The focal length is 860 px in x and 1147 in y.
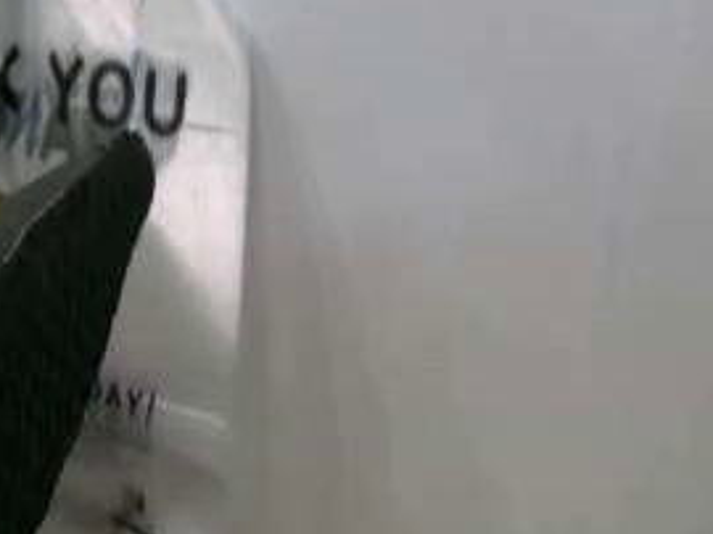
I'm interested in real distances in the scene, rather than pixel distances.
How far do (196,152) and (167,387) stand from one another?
0.105 metres

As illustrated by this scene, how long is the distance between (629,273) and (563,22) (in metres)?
0.139

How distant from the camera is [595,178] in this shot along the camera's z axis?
0.563 metres

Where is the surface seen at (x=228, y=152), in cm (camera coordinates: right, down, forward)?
(-7.5, -5.1, 51.0)

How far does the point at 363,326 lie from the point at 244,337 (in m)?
0.078

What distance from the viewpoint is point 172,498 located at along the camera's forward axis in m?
0.542

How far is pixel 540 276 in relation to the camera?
1.895 ft

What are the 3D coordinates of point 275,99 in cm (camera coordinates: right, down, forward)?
(-5.0, -8.0, 54.3)

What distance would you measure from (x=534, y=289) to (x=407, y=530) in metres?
0.156

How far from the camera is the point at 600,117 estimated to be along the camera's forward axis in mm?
554

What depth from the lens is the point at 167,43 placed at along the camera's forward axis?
1.641 ft

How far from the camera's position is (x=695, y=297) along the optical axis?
0.586 m

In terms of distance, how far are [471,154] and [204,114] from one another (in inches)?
6.76

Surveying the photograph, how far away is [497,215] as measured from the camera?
56.7 cm

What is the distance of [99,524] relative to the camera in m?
0.578

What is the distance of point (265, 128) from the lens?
0.546 meters

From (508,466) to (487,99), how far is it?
0.196 metres

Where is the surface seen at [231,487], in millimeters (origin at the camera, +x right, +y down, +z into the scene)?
(-72, 95, 519)
